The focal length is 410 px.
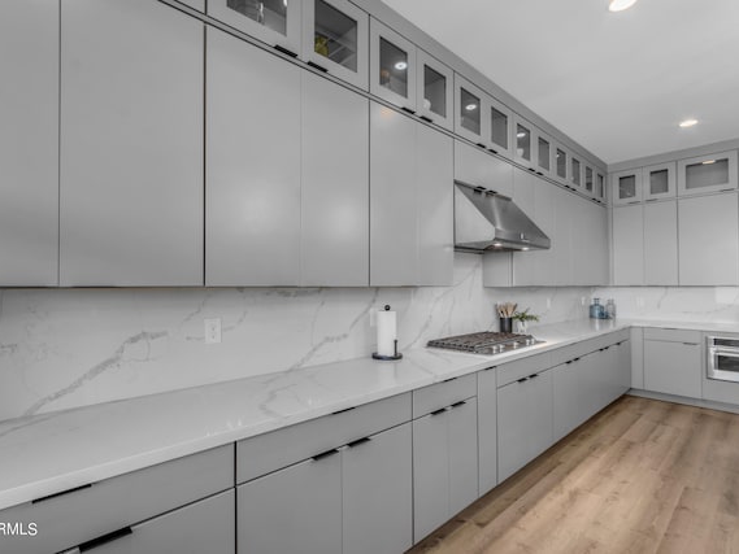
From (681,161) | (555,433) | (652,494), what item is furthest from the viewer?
(681,161)

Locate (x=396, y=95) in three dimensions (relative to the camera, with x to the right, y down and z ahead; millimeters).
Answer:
(148, -1006, 2283)

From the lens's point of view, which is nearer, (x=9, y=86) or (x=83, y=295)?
(x=9, y=86)

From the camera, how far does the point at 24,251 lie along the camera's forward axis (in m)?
1.14

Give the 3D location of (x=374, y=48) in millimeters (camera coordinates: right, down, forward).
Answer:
(24, -1192, 2149)

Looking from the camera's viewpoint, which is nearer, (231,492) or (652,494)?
(231,492)

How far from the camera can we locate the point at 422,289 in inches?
115

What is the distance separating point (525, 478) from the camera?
111 inches

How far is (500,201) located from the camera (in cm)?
314

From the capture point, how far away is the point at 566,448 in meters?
3.33

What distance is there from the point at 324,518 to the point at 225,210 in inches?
48.1

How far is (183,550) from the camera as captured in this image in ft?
3.84

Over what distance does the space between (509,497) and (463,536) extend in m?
0.53

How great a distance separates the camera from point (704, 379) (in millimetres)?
4293

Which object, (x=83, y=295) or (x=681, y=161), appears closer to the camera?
(x=83, y=295)

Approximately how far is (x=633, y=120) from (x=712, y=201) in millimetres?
1629

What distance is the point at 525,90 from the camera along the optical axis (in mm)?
3127

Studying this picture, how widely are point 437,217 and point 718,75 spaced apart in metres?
2.34

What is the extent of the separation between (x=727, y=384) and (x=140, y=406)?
203 inches

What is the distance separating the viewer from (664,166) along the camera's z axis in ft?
15.7

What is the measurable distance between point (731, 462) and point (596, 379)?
1.05m

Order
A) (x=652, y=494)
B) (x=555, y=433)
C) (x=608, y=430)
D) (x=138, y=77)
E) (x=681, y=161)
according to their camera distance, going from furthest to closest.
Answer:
1. (x=681, y=161)
2. (x=608, y=430)
3. (x=555, y=433)
4. (x=652, y=494)
5. (x=138, y=77)

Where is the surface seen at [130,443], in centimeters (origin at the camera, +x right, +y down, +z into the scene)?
(-69, 48, 116)
